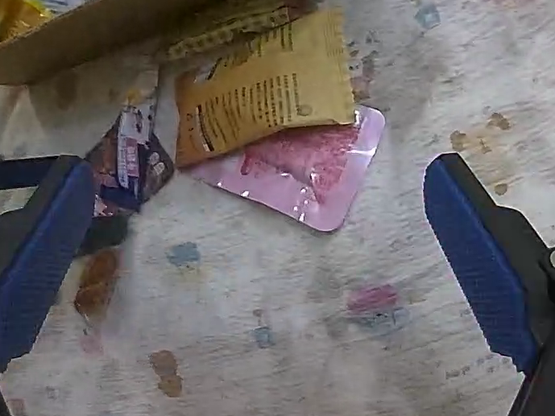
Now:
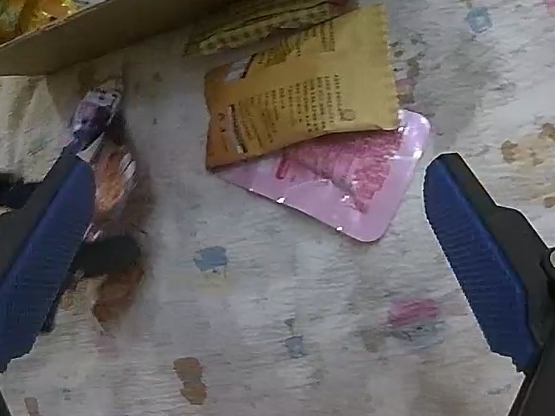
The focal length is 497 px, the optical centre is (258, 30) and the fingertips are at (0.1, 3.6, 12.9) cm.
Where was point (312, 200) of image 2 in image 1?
[274, 193]
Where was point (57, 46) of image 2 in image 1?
[36, 54]
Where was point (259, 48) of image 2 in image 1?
[224, 52]
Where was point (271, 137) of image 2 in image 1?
[234, 134]
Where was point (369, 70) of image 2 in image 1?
[325, 68]
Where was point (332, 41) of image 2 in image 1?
[290, 42]
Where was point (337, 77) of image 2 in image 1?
[295, 76]
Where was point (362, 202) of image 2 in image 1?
[321, 194]
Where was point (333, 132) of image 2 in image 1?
[291, 127]
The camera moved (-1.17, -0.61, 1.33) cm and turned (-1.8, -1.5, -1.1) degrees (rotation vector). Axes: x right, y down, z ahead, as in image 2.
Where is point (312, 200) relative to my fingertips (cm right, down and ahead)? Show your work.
Same point in image 1: (274, 193)
Lens distortion: too large to triangulate
Depth by eye ≈ 20.8 cm
Right of the camera ≈ 2.4 cm
Down from the camera ≈ 7.5 cm
From the fingertips = (right, down, depth) − fingertips = (2.4, 7.5, 20.8) − (0.1, 3.6, 12.9) = (2.3, 3.9, 7.9) cm
Would the fingertips close on that exact spot? no
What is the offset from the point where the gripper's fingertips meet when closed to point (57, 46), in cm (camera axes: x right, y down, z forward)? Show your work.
Same point in image 1: (36, 54)
Lens distortion: large, but it mostly cancels out here
With the camera's turn undone = (36, 54) rotated by (1.8, 1.5, 1.1) degrees = (51, 34)
Shift in y = 34 − 46 = -12 px
Pixels from centre = 34 − 30 = 4 px
Depth = (focal length × move down − pixels from centre × move ahead) / shift = (497 × (-0.61) − 4 × 1.33) / (-12) = (-303.17 − 5.32) / (-12) = -308.49 / (-12) = 25.7 cm
Right of the camera ≈ -11.0 cm
Down from the camera ≈ 0.9 cm
From the fingertips = (right, down, depth) − fingertips = (-11.0, 0.9, 25.7) − (0.1, 3.6, 12.9) = (-11.1, -2.7, 12.8) cm
Would the fingertips close on that exact spot? no
